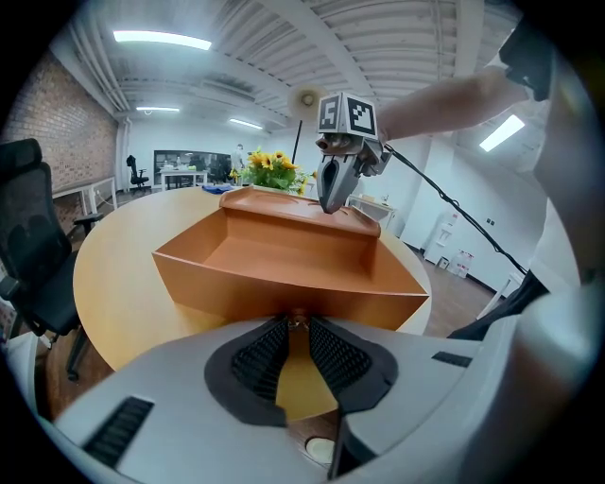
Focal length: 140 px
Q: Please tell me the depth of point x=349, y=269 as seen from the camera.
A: 0.199 metres
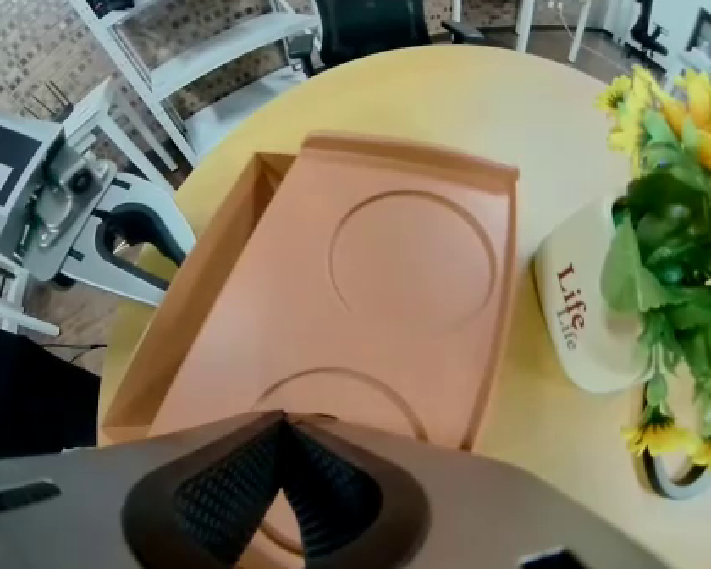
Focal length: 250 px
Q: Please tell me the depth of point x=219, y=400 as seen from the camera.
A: 0.094 metres
